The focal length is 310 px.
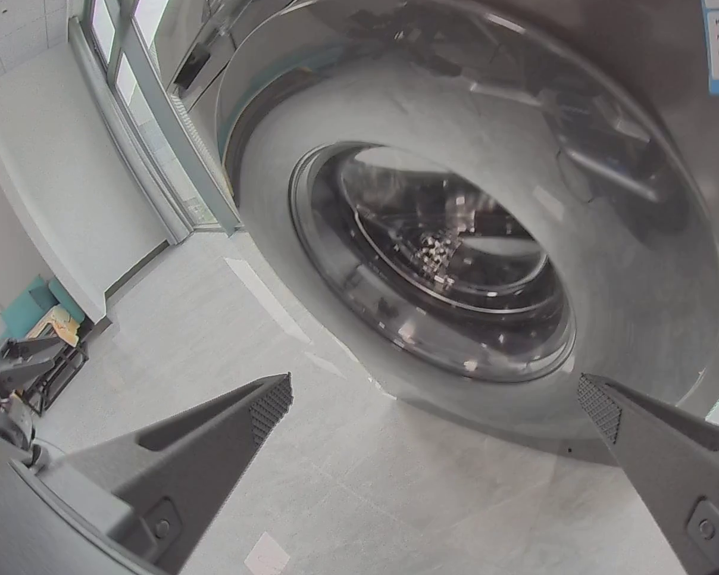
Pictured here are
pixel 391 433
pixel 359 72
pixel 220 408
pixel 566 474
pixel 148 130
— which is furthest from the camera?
pixel 148 130

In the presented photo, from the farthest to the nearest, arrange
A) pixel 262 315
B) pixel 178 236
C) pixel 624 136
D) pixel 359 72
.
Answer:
pixel 178 236
pixel 262 315
pixel 359 72
pixel 624 136

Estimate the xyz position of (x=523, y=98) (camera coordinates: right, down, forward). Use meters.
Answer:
(0.080, -0.094, 0.121)

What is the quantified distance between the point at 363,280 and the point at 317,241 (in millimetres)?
88

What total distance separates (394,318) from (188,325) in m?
1.558

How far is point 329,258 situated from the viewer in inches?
15.64

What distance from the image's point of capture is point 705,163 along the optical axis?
7.8 cm

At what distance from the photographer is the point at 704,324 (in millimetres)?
125

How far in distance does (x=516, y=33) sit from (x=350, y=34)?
10.3cm

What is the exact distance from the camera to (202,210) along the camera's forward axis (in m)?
3.003

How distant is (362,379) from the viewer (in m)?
0.843

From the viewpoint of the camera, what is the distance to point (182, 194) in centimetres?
304.7

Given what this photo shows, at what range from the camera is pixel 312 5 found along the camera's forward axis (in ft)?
0.475

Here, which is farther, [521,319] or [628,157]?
[521,319]

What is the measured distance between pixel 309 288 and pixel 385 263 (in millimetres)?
112

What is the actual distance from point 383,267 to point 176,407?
114.6 cm

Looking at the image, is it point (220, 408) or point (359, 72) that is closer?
point (220, 408)

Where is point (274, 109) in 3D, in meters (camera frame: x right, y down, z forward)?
(-0.080, -0.149, 0.242)

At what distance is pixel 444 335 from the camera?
0.410 meters

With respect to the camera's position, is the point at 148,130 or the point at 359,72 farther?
the point at 148,130

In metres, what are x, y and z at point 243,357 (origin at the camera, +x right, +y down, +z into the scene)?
(-0.442, 0.271, 1.186)

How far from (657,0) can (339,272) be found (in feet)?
1.310

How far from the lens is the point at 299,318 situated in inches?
47.60
